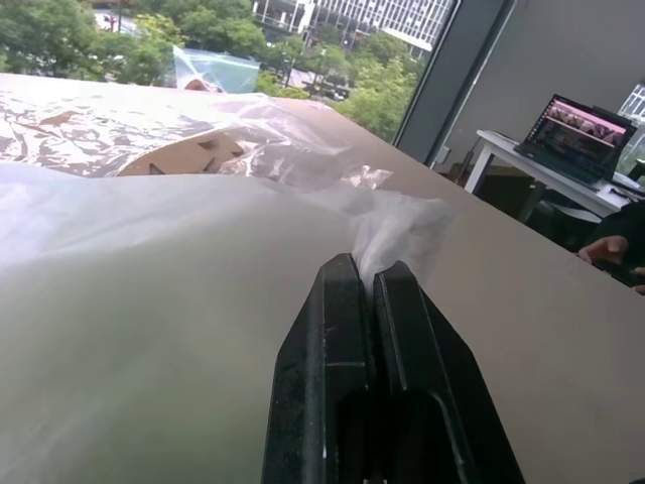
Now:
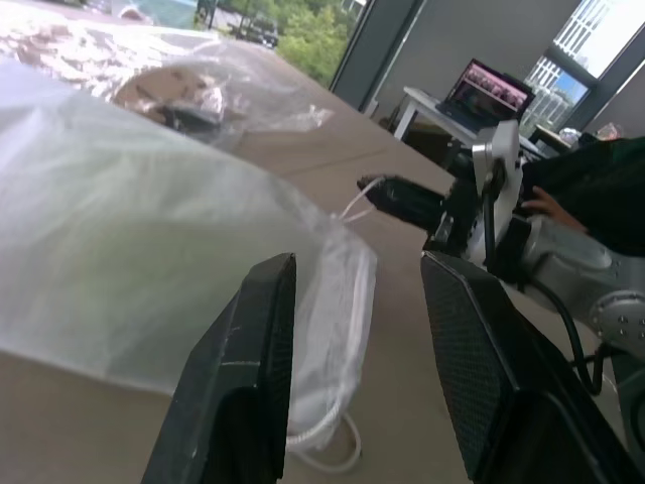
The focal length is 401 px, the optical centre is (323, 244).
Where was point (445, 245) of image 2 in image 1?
hidden
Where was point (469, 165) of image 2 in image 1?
moved
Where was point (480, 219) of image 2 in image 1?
moved
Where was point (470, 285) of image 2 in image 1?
on the gripper
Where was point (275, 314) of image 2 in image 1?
on the gripper
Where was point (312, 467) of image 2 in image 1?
out of view
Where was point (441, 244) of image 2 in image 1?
hidden
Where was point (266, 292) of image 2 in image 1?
on the gripper
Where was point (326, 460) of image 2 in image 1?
out of view
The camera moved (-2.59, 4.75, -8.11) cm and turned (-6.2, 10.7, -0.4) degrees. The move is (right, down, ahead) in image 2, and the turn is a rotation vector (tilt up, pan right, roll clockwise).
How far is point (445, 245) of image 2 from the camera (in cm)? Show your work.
In image 1: hidden, so can't triangulate
Depth by eye ~ 29.6 cm
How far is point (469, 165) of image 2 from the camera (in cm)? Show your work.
In image 1: it moved, so can't triangulate
Depth by eye ~ 30.6 cm
